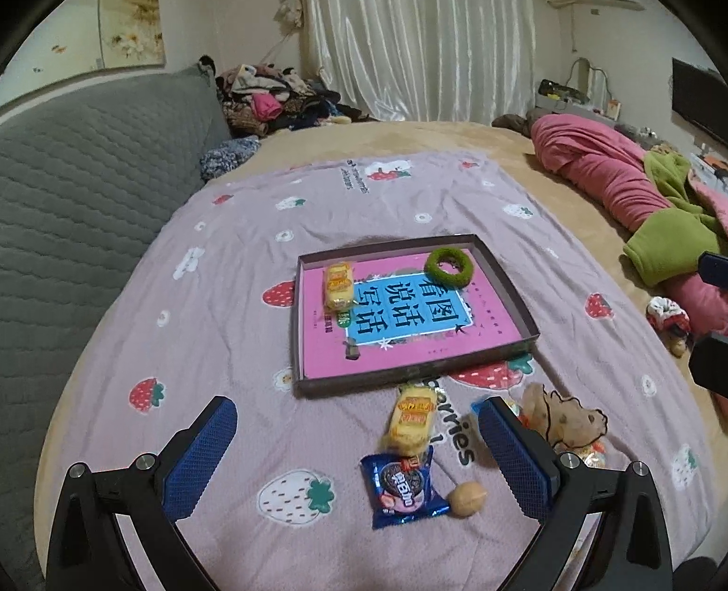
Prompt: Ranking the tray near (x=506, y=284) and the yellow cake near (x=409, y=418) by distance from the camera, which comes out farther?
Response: The tray is the more distant one.

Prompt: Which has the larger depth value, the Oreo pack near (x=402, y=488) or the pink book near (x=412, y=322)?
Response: The pink book, by depth.

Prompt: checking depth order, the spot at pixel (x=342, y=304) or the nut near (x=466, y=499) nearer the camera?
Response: The nut near (x=466, y=499), I think.

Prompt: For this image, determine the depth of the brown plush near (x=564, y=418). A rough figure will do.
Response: Estimated at 19 cm.

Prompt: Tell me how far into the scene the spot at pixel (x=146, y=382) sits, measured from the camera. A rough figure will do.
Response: Roughly 31 cm from the viewpoint.

